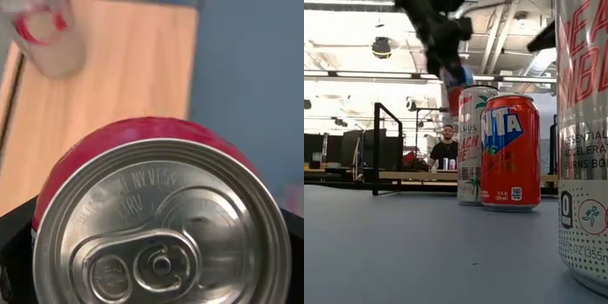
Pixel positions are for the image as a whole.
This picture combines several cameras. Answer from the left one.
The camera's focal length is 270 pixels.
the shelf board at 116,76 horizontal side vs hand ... left
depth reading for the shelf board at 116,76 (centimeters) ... 33.0
